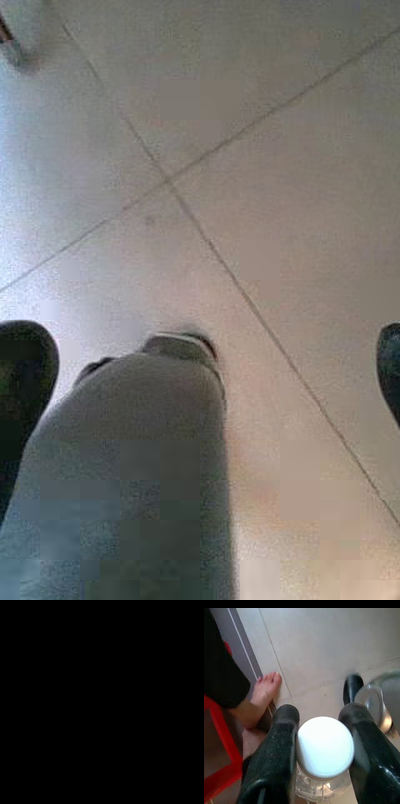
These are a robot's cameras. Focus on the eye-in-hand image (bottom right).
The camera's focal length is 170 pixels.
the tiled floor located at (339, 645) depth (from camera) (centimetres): 60.2
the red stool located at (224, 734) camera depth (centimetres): 72.7
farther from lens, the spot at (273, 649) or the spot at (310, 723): spot at (273, 649)
